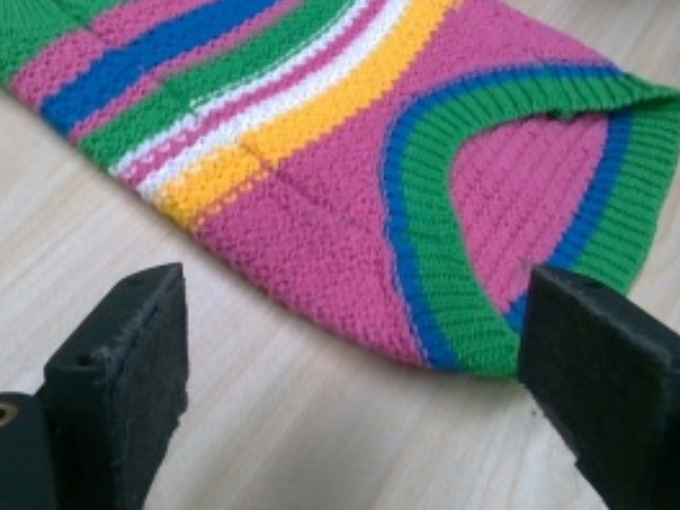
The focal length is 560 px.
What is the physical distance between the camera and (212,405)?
0.133 m

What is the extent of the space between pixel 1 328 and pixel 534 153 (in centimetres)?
17.0

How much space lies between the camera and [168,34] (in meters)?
0.186

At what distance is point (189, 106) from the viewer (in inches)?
6.80

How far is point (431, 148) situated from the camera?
18.3 centimetres

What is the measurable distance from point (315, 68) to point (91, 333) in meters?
0.145

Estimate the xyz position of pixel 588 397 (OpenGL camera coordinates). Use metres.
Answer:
(0.037, -0.021, -0.085)

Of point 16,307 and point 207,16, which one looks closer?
point 16,307

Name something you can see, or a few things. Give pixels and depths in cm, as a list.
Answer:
- hem (449,325): 14.7 cm
- sweater (328,127): 17.9 cm

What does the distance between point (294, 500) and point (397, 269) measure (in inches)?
2.56

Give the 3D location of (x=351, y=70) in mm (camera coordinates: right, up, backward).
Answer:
(4, 64, -196)

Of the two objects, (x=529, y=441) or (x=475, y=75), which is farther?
(x=475, y=75)

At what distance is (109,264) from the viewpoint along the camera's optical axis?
0.147 meters

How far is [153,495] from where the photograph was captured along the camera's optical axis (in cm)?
12.0

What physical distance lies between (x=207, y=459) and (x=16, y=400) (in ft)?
0.223

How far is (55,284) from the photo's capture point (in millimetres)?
141

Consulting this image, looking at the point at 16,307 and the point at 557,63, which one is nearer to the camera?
the point at 16,307

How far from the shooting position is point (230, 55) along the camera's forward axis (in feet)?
0.623
